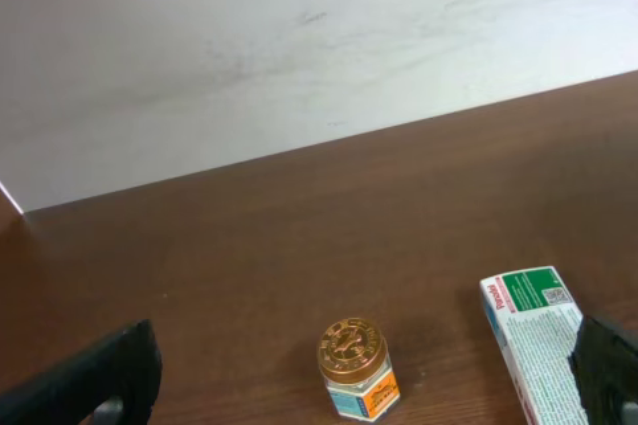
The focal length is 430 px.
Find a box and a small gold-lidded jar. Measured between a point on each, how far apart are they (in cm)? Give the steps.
Box: pixel (530, 305), depth ≈ 26.7 cm
Small gold-lidded jar: pixel (352, 356), depth ≈ 23.6 cm
Gap across the image ≈ 11.1 cm
Depth gap = 26.7 − 23.6 = 3.1 cm
Distance = √(gap across the image² + depth gap²) = √(11.1² + 3.1²) = 11.5 cm
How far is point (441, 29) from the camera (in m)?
0.57
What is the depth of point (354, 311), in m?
0.34
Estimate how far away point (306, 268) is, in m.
0.40
